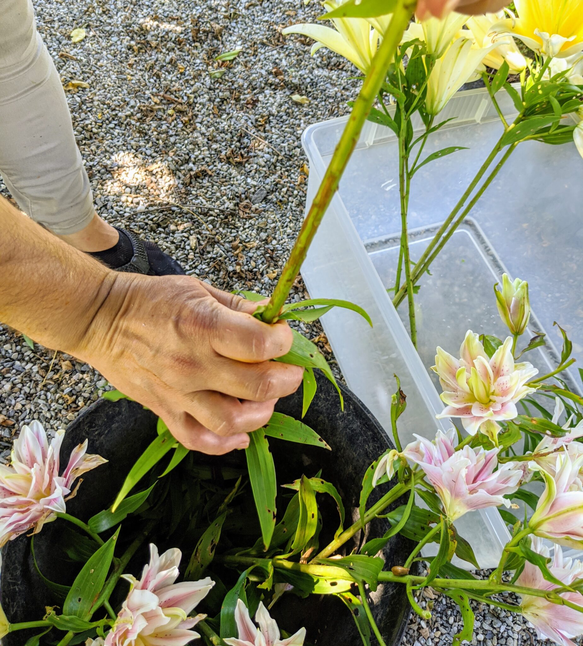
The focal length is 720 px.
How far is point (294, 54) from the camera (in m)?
1.78
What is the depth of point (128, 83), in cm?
168.8
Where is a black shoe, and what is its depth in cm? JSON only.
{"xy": [138, 257], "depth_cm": 132.5}
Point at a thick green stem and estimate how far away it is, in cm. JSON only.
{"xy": [449, 219], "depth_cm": 99.7}
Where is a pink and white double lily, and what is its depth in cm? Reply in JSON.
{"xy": [463, 473], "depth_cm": 64.5}
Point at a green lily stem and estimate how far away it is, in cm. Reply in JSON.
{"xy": [405, 231], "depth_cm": 97.4}
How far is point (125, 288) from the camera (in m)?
0.73
